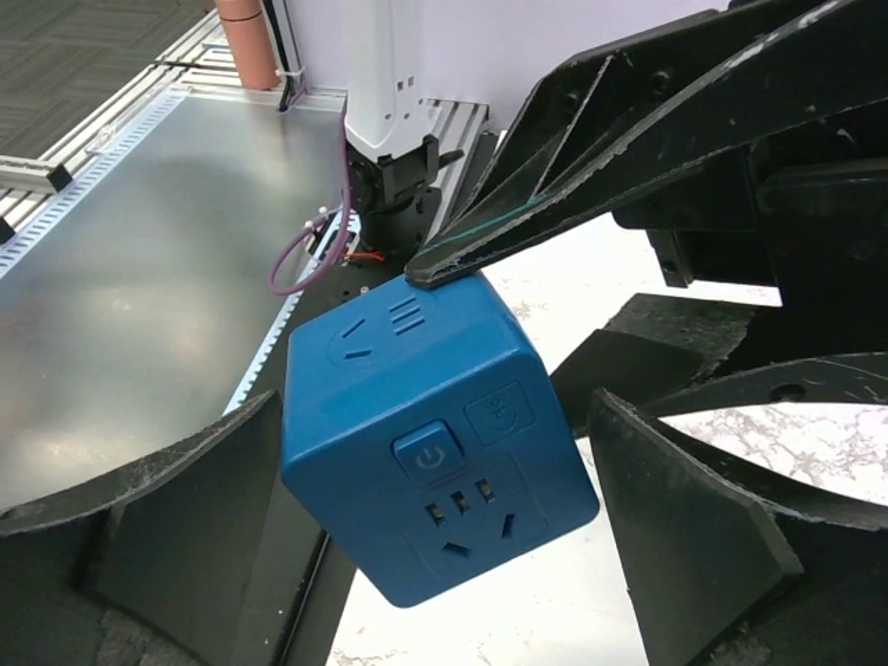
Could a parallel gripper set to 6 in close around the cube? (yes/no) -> Yes
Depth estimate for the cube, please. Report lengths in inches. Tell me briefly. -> It's about 4.4 in away.
